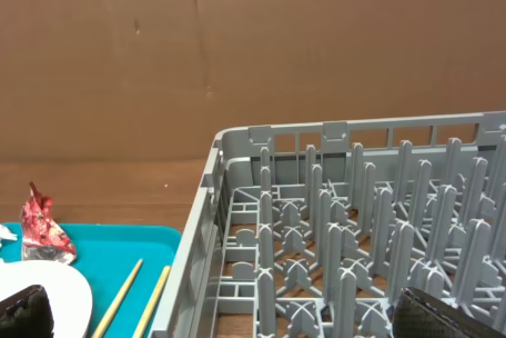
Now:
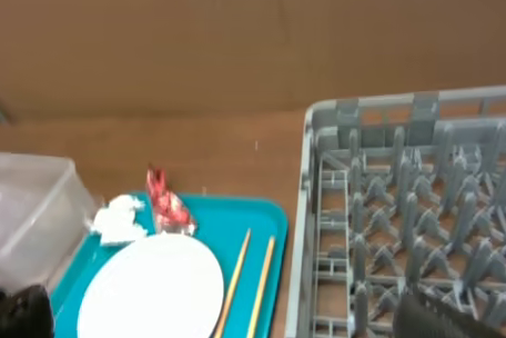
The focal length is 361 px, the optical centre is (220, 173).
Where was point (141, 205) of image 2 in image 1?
[11, 237]
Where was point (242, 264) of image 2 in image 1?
[125, 294]
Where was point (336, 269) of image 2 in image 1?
[242, 294]
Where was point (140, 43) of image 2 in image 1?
[54, 78]
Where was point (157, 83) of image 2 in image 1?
[67, 125]
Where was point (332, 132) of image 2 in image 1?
[244, 160]
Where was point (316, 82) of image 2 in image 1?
hidden
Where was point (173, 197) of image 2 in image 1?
[54, 225]
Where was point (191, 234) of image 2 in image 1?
[66, 262]
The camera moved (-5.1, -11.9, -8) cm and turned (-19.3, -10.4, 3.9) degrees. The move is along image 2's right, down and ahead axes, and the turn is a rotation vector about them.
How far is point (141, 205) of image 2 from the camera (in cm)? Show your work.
In image 1: (11, 237)
Lens distortion: small
Corrected for the turn = (11, 237) rotated by (19.3, 10.4, -3.9) degrees = (93, 125)
Parallax in y = 125 − 205 = -80 px
Pixels from centre = 125 − 173 = -48 px
Depth = (focal length × move down − pixels from centre × move ahead) ÷ parallax = (361 × (-11.9) − (-48) × (-8)) ÷ (-80) = (-4295.9 − 384) ÷ (-80) = -4679.9 ÷ (-80) = 58.5 cm
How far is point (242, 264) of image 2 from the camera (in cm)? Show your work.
In image 1: (125, 294)
Lens distortion: small
Corrected for the turn = (125, 294) rotated by (19.3, 10.4, -3.9) degrees = (200, 170)
Parallax in y = 170 − 264 = -94 px
Pixels from centre = 170 − 173 = -3 px
Depth = (focal length × move down − pixels from centre × move ahead) ÷ parallax = (361 × (-11.9) − (-3) × (-8)) ÷ (-94) = (-4295.9 − 24) ÷ (-94) = -4319.9 ÷ (-94) = 46.0 cm
